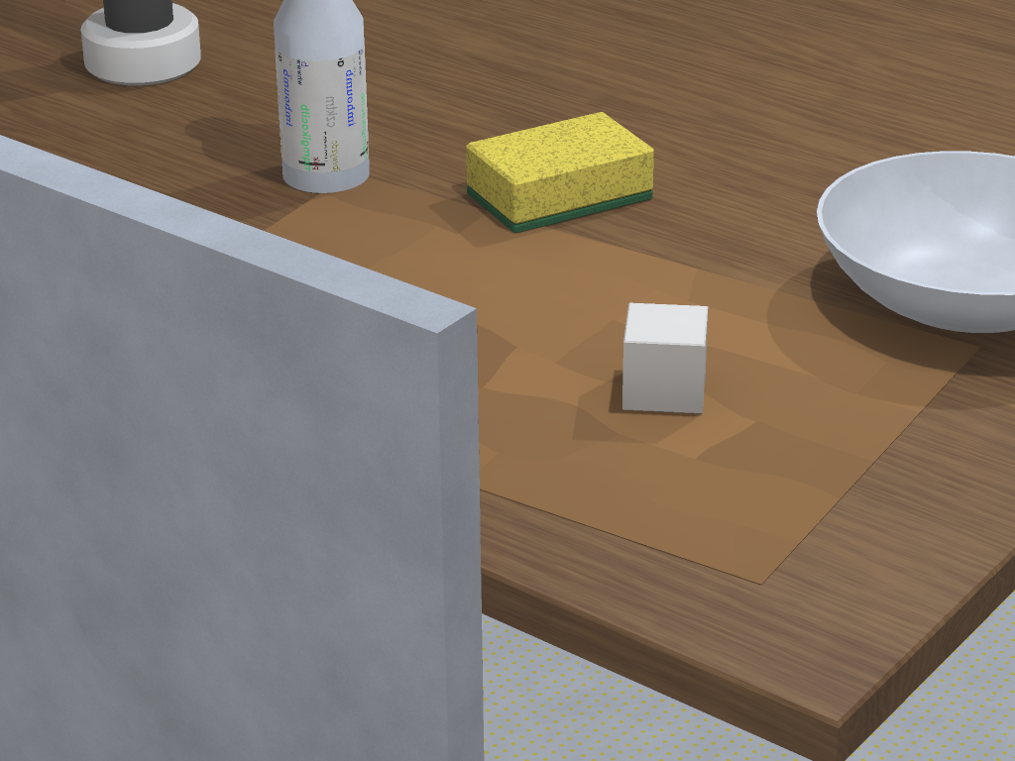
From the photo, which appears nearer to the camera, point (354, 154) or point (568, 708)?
point (354, 154)

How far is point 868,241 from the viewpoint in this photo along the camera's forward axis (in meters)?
1.543

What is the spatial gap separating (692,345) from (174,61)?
58.5cm

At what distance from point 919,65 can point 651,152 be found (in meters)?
0.304

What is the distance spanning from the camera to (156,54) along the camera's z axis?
1.791 meters

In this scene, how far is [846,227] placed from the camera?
1534 mm

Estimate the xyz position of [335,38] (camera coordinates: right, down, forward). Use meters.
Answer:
(-0.111, -0.220, 1.596)

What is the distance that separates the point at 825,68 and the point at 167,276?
105.6cm

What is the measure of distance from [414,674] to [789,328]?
680 millimetres

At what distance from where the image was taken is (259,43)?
1.871 m

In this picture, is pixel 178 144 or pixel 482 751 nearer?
pixel 482 751

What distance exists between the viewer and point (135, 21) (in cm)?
179.4

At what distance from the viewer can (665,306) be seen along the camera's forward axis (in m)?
1.417

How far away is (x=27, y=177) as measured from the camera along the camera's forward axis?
87.0 centimetres

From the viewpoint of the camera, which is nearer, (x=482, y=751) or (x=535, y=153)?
(x=482, y=751)

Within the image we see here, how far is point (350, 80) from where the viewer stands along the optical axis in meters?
1.617

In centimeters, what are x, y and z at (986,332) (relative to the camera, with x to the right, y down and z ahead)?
(28.3, -2.8, 146.2)

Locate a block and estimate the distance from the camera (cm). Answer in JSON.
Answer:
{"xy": [664, 358], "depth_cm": 138.6}
